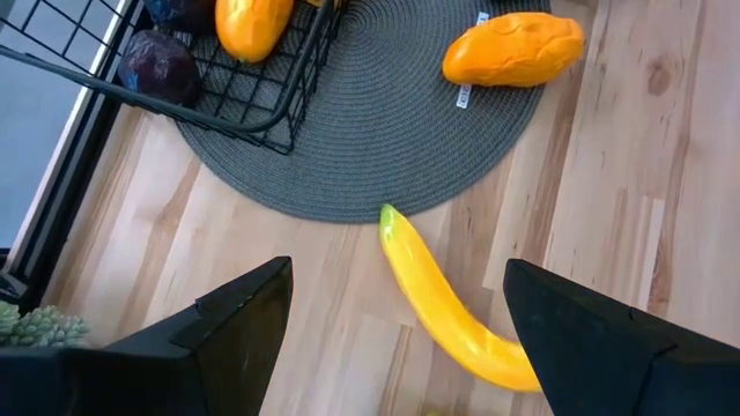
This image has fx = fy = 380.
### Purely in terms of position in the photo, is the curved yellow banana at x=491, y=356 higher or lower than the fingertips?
lower

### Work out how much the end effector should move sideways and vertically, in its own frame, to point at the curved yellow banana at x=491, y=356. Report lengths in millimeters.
76 mm to the right, then 135 mm down

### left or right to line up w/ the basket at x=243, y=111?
left

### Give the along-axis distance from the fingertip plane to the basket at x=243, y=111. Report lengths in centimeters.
25.3 cm

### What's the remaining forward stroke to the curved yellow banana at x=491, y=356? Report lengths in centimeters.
12.1 cm

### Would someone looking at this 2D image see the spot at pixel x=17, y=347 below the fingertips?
yes

